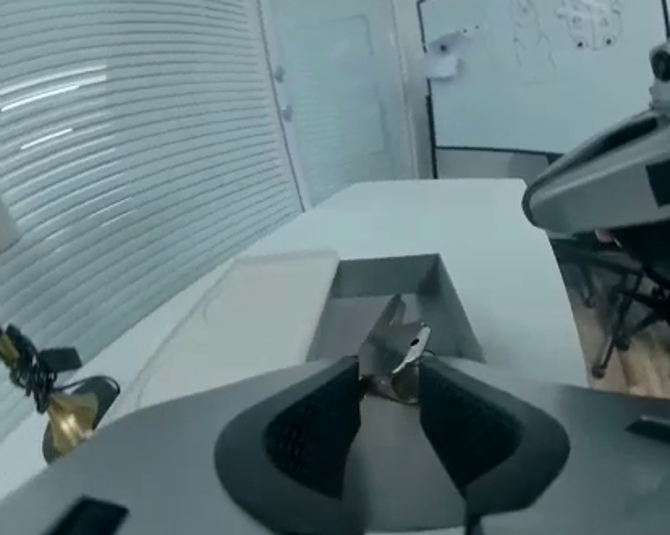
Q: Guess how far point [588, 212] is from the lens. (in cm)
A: 6.9
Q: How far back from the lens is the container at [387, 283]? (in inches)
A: 11.5
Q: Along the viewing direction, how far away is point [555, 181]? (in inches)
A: 3.2
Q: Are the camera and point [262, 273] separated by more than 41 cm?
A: No
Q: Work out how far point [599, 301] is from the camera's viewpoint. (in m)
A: 0.949
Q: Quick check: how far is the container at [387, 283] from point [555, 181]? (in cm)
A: 22.4
